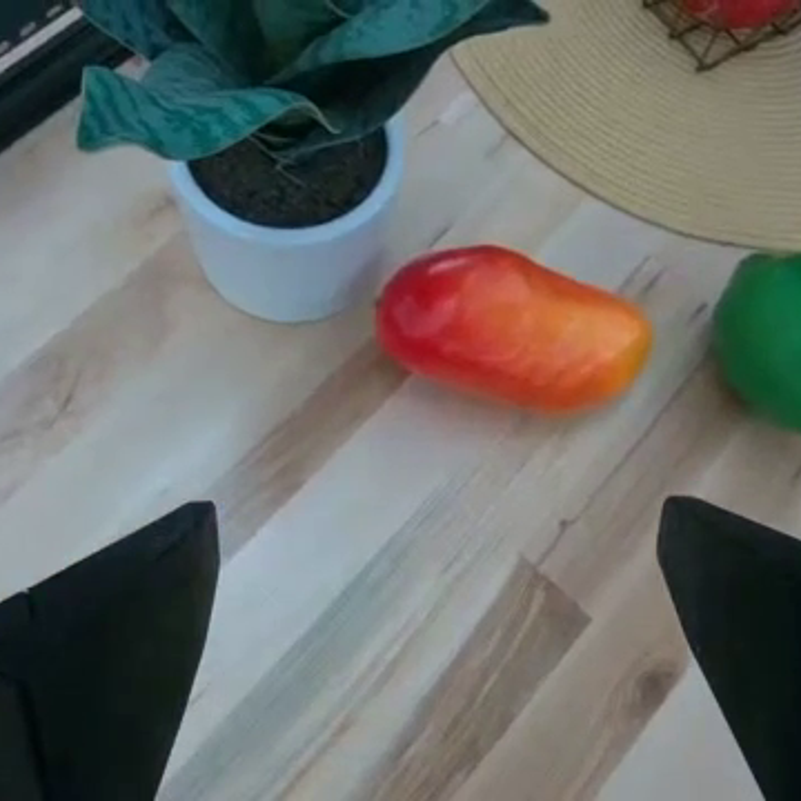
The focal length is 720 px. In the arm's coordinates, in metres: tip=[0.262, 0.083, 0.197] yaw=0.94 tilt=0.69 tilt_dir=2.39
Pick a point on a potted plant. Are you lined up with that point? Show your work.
Potted plant: pixel (294, 174)
Spot straight below the gripper: (348, 616)
Gap right in the picture ≈ -0.028 m
Gap up in the picture ≈ 0.163 m
Picture right, in the arm's axes = (cos(yaw), sin(yaw)) = (cos(0.94), sin(0.94)) = (0.590, 0.808)
Picture up, in the arm's axes = (-sin(yaw), cos(yaw)) = (-0.808, 0.590)
Move = gap right · picture right + gap up · picture up = -0.028 · (0.590, 0.808) + 0.163 · (-0.808, 0.590) = (-0.148, 0.074) m
Target = tip + move = (0.262, 0.083) + (-0.148, 0.074) = (0.114, 0.157) m
Length of the move = √((-0.148)² + 0.074²) = 0.165 m
Lined up (within 0.02 m)? 0.165 ≥ 0.02, so no
